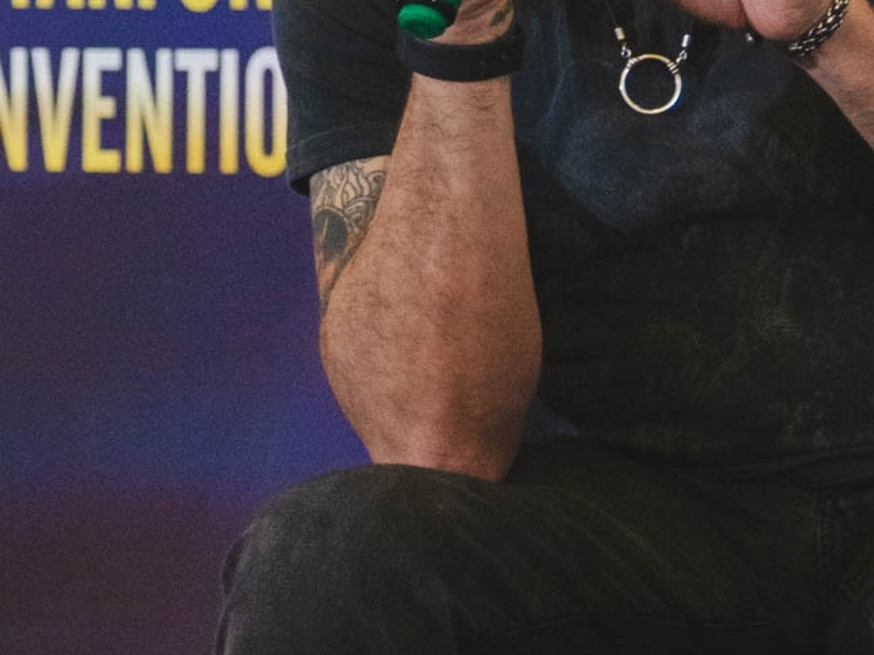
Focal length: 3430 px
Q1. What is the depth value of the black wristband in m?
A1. 1.52 m

